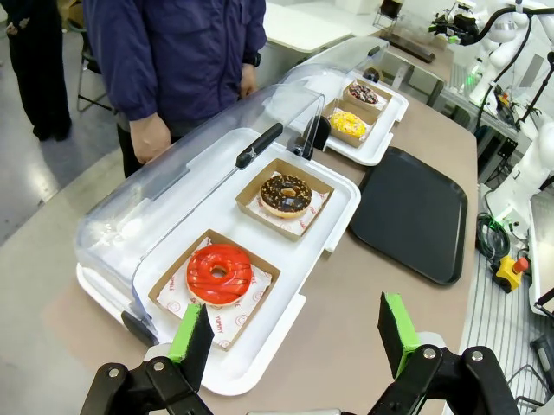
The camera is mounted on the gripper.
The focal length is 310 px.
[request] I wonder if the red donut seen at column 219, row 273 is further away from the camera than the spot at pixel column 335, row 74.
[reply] Nope
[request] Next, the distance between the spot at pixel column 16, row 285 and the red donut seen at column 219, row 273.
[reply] 137.9 cm
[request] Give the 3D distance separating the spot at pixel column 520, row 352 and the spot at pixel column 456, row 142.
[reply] 69.3 cm
